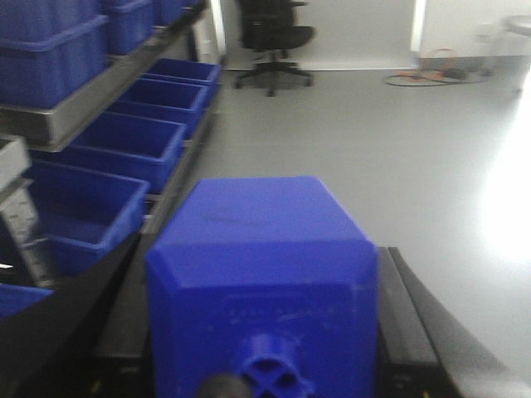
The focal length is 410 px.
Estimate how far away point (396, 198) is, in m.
1.899
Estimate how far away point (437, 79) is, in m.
3.260
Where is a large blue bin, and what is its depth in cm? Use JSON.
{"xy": [262, 269], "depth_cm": 7.5}
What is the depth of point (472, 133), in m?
2.424
